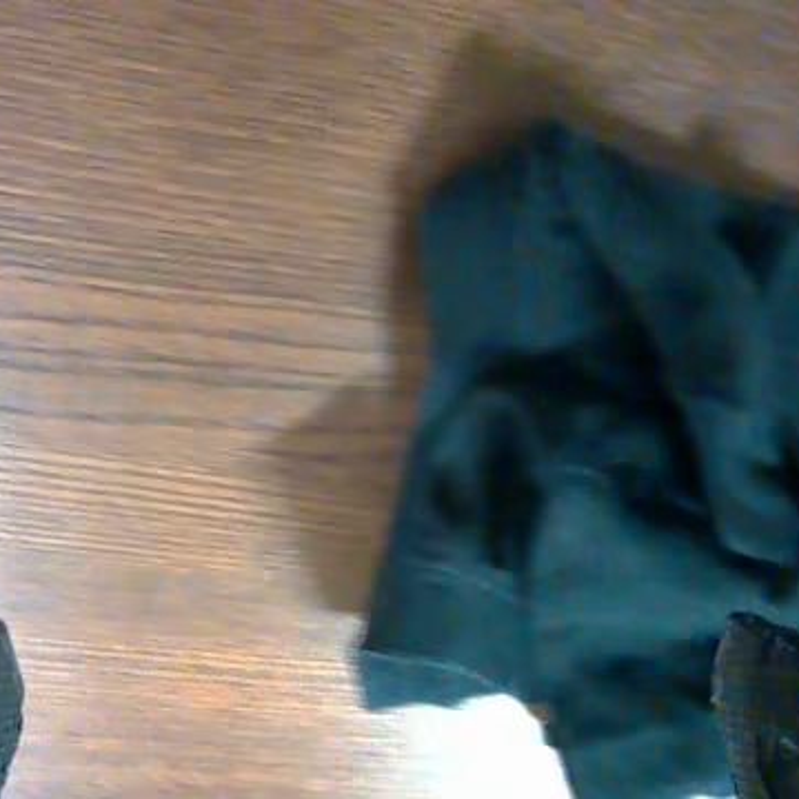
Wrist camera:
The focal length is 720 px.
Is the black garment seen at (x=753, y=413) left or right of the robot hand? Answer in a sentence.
Relative to the gripper, the black garment seen at (x=753, y=413) is on the right.
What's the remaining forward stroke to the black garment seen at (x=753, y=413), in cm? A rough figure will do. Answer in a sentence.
The approach-axis offset between the TCP and the black garment seen at (x=753, y=413) is 5 cm.
